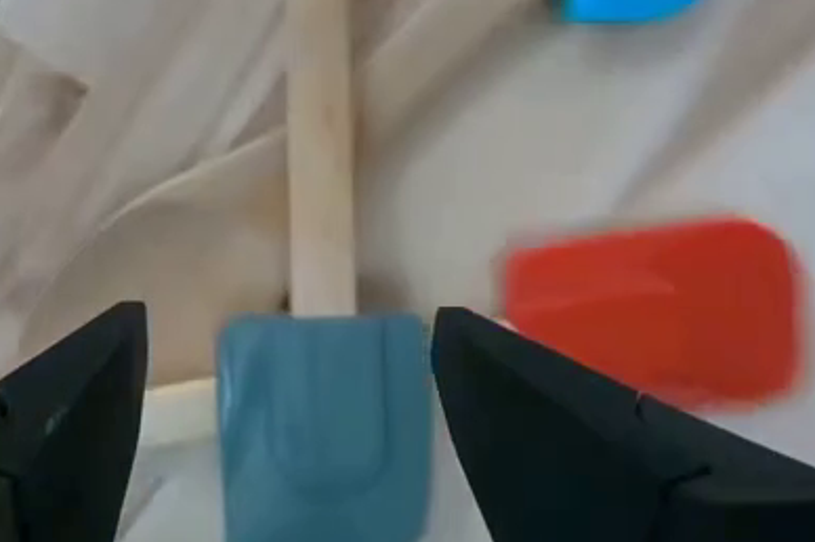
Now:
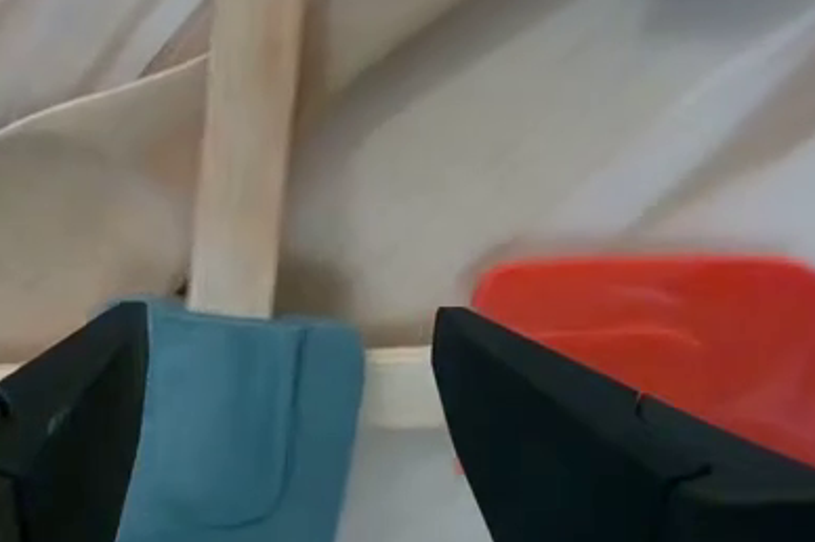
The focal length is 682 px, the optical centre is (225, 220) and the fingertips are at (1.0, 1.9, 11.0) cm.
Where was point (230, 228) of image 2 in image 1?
[317, 250]
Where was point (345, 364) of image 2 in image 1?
[417, 344]
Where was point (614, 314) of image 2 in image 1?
[609, 277]
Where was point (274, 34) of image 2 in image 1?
[331, 102]
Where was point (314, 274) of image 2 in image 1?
[384, 277]
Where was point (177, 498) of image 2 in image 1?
[293, 472]
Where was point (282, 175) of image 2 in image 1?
[351, 206]
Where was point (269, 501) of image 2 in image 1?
[373, 468]
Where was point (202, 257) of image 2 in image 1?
[298, 275]
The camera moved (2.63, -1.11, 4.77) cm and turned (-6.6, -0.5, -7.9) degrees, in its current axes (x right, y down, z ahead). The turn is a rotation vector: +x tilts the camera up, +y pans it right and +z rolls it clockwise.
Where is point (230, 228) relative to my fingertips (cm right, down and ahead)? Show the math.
In image 1: (317, 250)
Lens distortion: small
With the camera's turn undone = (317, 250) rotated by (6.6, 0.5, 7.9) degrees = (324, 184)
Shift in x = 324 - 230 = 94 px
Pixels from centre = 324 - 225 = 99 px
Depth = (focal length * move right - pixels from centre * move ahead) / shift = (682 * 2.63 - 99 * 4.77) / 94 = (1793.66 - 472.23) / 94 = 1321.43 / 94 = 14.1 cm
Right of the camera = (x - centre x) * depth / focal length = (230 - 225) * 14.1 / 682 = 0.1 cm
Down from the camera = (y - centre y) * depth / focal length = (228 - 220) * 14.1 / 682 = 0.2 cm
From the fingertips = (right, down, depth) - fingertips = (0.1, 0.2, 14.1) - (1.0, 1.9, 11.0) = (-0.9, -1.7, 3.1) cm
Between the fingers? no
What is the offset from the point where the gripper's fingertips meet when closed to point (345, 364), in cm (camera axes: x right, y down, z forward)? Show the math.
In image 1: (417, 344)
Lens distortion: small
With the camera's turn undone = (417, 344) rotated by (6.6, 0.5, 7.9) degrees = (407, 290)
Shift in y = 290 - 364 = -74 px
Pixels from centre = 290 - 220 = 70 px
Depth = (focal length * move down - pixels from centre * move ahead) / shift = (682 * (-1.11) - 70 * 4.77) / (-74) = (-757.02 - 333.9) / (-74) = -1090.92 / (-74) = 14.7 cm
Right of the camera = (x - centre x) * depth / focal length = (345 - 225) * 14.7 / 682 = 2.6 cm
Down from the camera = (y - centre y) * depth / focal length = (364 - 220) * 14.7 / 682 = 3.1 cm
From the fingertips = (right, down, depth) - fingertips = (2.6, 3.1, 14.7) - (1.0, 1.9, 11.0) = (1.6, 1.2, 3.7) cm
Between the fingers? no
